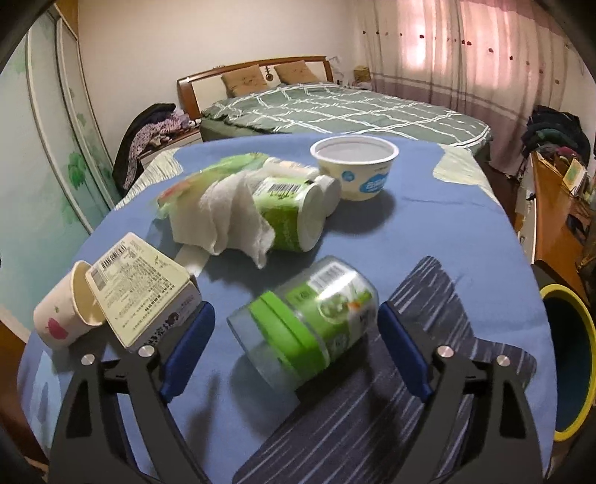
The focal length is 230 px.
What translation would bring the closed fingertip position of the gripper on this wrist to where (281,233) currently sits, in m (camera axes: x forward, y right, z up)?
(0.038, -0.011, 0.044)

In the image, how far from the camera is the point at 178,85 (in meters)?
1.632

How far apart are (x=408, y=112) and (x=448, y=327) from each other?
173.3 centimetres

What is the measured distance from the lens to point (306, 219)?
0.564ft

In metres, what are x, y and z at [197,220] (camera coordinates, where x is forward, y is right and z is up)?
(0.191, -0.087, 0.021)

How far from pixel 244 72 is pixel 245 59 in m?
0.249

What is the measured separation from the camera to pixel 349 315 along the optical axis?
101 millimetres

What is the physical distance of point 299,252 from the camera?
0.199 metres

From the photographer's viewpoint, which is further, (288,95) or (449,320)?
(288,95)

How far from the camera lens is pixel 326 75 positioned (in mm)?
2431

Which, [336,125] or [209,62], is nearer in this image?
[336,125]

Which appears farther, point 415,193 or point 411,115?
point 411,115

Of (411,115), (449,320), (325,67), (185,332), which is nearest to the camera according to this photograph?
(185,332)

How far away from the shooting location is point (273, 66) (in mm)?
2021

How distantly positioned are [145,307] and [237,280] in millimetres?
80

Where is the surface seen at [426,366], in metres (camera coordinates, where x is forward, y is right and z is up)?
(0.063, 0.046, -0.043)

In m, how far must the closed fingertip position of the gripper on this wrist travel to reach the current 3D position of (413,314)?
0.085

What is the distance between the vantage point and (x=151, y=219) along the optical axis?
0.271m

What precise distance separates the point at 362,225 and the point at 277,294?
0.431 feet

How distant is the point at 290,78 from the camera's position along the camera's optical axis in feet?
6.881

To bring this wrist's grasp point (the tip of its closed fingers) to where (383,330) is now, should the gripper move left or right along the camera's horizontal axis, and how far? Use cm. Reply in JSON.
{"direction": "right", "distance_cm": 4.3}

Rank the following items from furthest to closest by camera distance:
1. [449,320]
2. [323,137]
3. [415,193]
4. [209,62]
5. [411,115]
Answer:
[209,62] > [411,115] > [323,137] > [415,193] > [449,320]

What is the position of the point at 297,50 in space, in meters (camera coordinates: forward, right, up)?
(2.081, 0.023, 2.405)

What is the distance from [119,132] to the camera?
1.526 meters

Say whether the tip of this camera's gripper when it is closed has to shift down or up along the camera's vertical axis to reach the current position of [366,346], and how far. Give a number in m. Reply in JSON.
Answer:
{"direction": "down", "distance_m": 0.030}

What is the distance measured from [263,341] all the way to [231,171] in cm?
16.3

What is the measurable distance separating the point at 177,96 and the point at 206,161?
214.4cm
